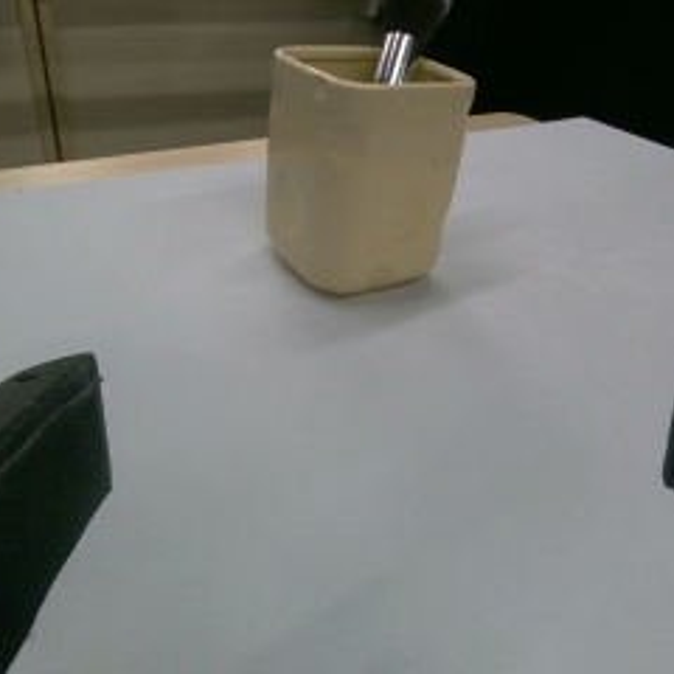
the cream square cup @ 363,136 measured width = 0.097 metres.
